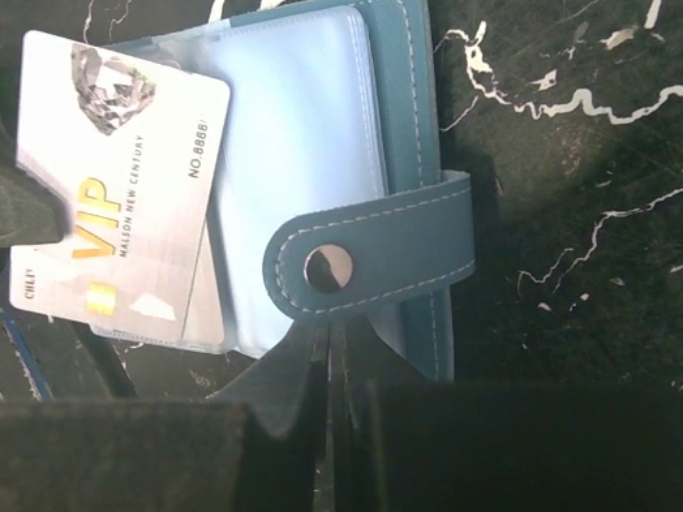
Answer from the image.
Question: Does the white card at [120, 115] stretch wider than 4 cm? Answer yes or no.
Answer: yes

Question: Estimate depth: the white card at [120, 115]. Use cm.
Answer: 15.5

